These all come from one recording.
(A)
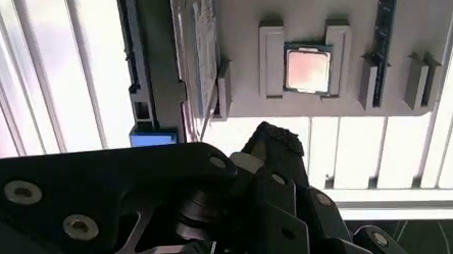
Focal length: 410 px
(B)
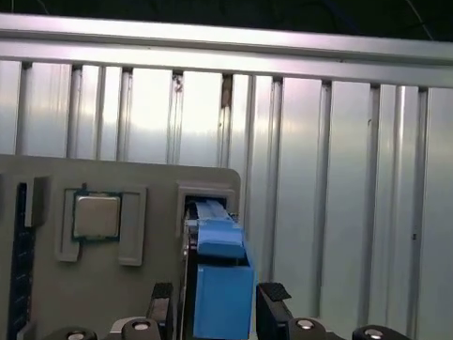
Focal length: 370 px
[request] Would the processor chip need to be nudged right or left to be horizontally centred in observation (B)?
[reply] right
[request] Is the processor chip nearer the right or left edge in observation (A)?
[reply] right
